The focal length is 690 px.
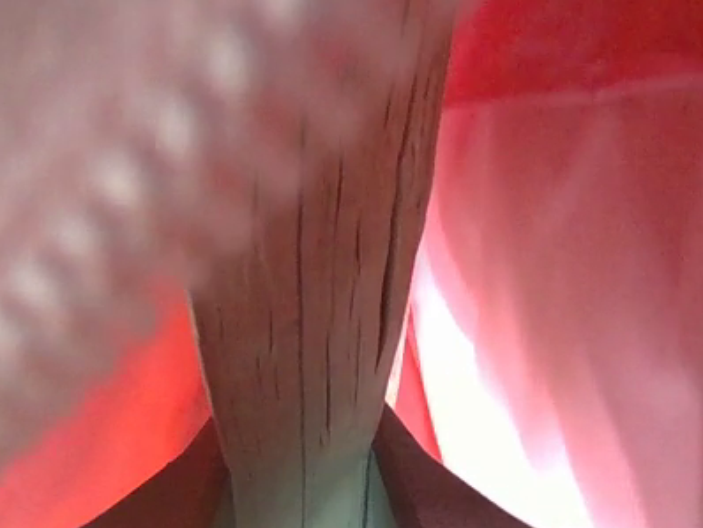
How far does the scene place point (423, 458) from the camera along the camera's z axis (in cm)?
10.0

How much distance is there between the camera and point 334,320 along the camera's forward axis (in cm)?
9.1

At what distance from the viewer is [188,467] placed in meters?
0.097

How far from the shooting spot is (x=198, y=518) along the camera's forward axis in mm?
78

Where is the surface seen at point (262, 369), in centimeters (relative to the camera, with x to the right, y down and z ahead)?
(-1.2, 1.4, 9.0)

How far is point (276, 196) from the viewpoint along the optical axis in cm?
8.2

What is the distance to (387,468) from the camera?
0.098m

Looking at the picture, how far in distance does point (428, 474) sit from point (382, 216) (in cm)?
3.7

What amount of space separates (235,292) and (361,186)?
0.066 ft

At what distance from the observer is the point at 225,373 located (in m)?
0.088

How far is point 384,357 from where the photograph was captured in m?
0.098

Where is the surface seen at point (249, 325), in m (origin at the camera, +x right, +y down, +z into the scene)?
(-0.013, 0.008, 0.086)

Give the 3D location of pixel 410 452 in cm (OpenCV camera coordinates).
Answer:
(0.9, 2.9, 10.3)

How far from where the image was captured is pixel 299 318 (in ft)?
0.291
